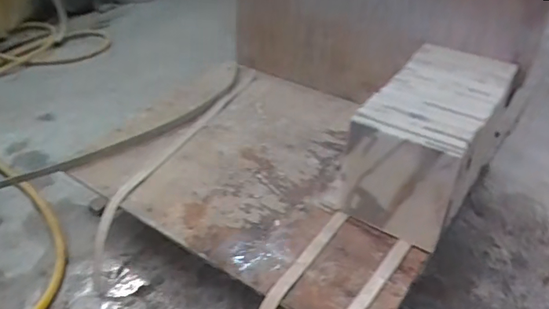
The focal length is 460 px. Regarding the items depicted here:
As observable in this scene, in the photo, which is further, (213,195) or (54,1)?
(54,1)

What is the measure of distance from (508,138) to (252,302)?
1.336 m

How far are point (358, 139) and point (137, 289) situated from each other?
85.5cm

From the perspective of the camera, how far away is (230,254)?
4.187 feet

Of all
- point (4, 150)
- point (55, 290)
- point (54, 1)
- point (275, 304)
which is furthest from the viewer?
point (54, 1)

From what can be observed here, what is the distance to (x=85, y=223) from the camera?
1.693 meters

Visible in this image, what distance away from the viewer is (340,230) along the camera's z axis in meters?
1.382

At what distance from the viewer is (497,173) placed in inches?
72.83

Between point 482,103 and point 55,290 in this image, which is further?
point 55,290

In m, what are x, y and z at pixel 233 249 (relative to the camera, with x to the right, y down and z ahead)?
(-0.116, 0.267, 1.295)

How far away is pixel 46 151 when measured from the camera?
6.930ft

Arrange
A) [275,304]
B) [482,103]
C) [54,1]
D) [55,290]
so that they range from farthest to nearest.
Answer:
[54,1] → [55,290] → [482,103] → [275,304]

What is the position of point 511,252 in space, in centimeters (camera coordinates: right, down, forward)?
(81.3, 33.5, 158.7)

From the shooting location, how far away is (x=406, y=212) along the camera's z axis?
4.307 feet

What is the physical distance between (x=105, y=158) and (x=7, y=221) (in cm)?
48.8

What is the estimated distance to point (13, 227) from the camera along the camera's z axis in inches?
65.84

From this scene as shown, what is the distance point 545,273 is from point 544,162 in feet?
1.880

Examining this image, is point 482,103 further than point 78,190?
No

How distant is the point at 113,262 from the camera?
1.561m

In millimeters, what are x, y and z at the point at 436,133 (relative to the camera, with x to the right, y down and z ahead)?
(437, -55, 1246)

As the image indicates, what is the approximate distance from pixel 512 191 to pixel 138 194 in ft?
4.551

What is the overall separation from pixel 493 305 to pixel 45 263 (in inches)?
56.87

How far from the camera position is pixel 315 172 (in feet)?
5.256
